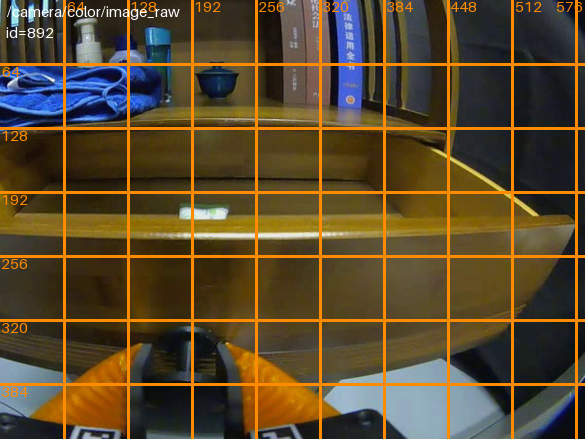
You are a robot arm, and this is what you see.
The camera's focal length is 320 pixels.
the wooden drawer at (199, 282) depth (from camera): 4.6in
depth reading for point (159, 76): 13.9in
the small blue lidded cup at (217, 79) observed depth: 17.0in
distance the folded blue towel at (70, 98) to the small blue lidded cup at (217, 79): 10.2in
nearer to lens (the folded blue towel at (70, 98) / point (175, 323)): Point (175, 323)
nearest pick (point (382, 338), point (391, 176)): Point (382, 338)
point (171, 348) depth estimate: 4.9in
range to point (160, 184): 14.7in
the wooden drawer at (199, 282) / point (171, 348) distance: 1.7in
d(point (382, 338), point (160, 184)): 13.0in
